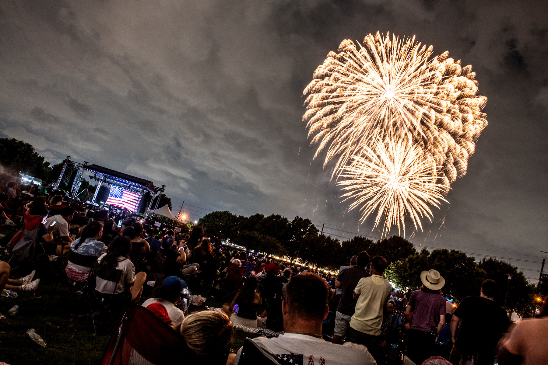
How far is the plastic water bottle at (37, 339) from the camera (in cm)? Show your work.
Opposite edges: (28, 329), (44, 347)
Physical size ≈ 33.3 cm
Apparent size = √((44 - 28)² + (347 - 329)²) = 24 px
Focal length ≈ 270 px
Depth = focal length · physical size / apparent size = 270 · 33.3 / 24 = 374.6 cm
